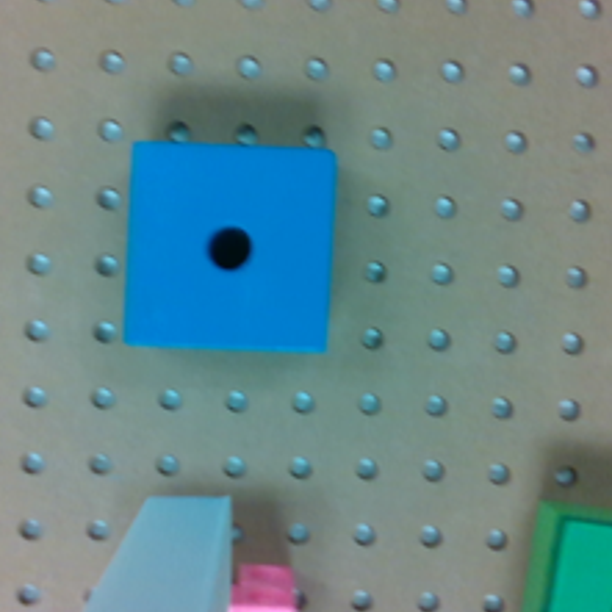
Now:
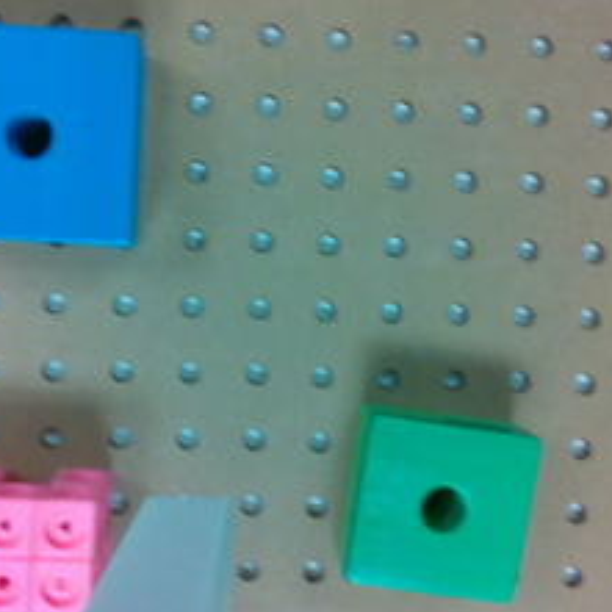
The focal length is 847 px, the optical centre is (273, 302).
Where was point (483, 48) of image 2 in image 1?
out of view
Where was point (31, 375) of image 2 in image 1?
[213, 471]
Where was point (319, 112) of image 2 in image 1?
[496, 212]
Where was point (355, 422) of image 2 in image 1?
[532, 519]
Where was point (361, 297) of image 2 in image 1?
[537, 394]
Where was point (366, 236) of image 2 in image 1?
[543, 334]
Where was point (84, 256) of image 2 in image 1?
[265, 355]
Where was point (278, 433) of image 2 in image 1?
[455, 530]
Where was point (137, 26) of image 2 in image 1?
[319, 134]
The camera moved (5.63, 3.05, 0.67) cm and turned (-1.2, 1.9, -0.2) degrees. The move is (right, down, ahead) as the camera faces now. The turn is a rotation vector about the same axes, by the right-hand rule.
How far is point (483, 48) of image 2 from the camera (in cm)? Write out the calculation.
In image 1: out of view, so can't triangulate
Depth by eye: about 31.8 cm
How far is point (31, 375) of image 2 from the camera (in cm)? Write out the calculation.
In image 1: (213, 471)
Lens distortion: small
Without the rotation = (213, 471) rotated by (1.2, -1.9, 0.2) degrees = (184, 453)
Parallax in x = 184 - 31 = 153 px
Pixels from centre = 184 - 273 = -89 px
Depth = (focal length * move right - pixels from centre * move ahead) / parallax = (847 * 5.63 - (-89) * 0.67) / 153 = (4768.61 - (-59.63)) / 153 = 4828.24 / 153 = 31.6 cm
